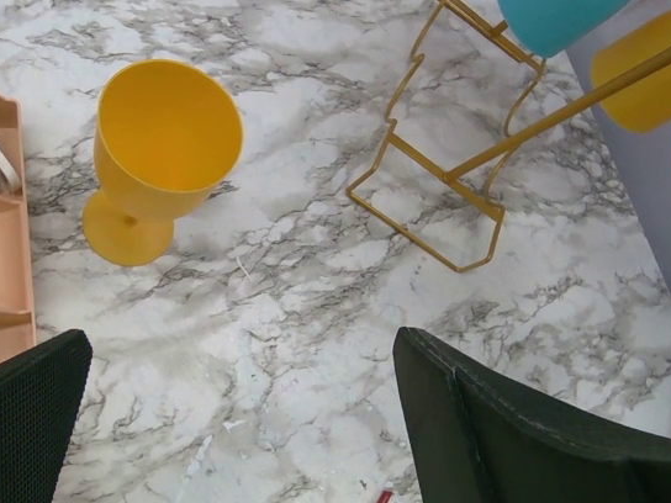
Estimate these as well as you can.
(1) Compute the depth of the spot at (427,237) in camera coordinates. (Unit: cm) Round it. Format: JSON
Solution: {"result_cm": 58}
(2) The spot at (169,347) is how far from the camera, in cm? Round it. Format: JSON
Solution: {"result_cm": 41}
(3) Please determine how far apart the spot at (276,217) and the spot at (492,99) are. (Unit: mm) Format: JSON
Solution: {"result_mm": 358}
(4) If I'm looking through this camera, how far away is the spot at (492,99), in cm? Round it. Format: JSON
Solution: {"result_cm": 70}
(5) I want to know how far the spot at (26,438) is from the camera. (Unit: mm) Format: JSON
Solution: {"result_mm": 100}
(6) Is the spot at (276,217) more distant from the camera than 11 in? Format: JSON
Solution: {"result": true}
